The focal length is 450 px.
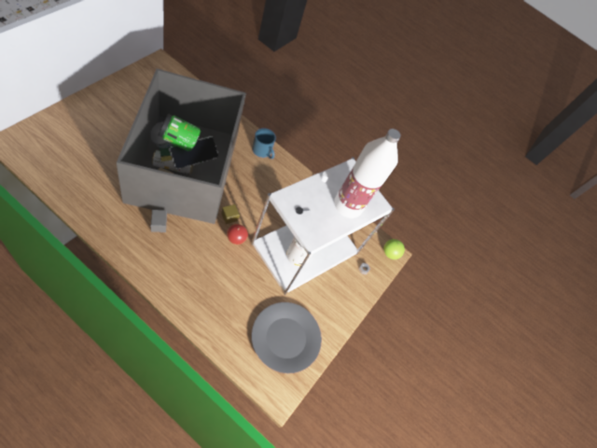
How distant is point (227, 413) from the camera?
104.8 centimetres

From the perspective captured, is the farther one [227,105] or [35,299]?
[35,299]

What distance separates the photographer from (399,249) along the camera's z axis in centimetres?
155.8

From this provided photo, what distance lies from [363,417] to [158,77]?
5.809ft

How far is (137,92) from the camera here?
1690 millimetres

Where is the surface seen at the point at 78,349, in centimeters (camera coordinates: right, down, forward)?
(-99.1, 56.6, 203.0)

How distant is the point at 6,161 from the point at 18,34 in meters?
0.390

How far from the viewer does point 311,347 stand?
53.71 inches

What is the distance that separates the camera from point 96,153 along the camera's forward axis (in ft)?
4.992

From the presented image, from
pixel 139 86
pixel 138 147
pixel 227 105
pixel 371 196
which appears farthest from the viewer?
pixel 139 86

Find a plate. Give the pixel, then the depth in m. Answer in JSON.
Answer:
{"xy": [286, 338], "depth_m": 1.367}

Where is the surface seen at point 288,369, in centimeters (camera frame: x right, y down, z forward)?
(-2.9, 42.3, 131.2)

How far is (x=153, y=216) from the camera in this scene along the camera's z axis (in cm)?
141.3

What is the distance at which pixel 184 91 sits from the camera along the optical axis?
5.051 ft

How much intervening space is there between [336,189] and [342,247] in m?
0.312

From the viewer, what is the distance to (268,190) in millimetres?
1619

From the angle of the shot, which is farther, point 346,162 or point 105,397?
point 105,397

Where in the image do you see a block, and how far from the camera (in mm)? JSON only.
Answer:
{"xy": [159, 220], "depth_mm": 1410}

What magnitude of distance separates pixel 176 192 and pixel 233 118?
1.339 ft

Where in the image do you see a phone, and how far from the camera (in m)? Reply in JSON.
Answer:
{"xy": [196, 154], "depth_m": 1.523}
